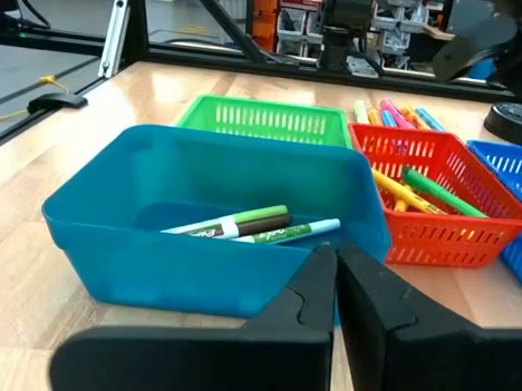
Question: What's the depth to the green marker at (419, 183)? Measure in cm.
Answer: approximately 34.1 centimeters

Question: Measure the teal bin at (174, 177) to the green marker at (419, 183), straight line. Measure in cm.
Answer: approximately 21.8 centimeters

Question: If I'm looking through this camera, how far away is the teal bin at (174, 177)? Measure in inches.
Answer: approximately 11.6 inches

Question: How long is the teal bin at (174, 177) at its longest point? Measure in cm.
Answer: approximately 18.3 centimeters

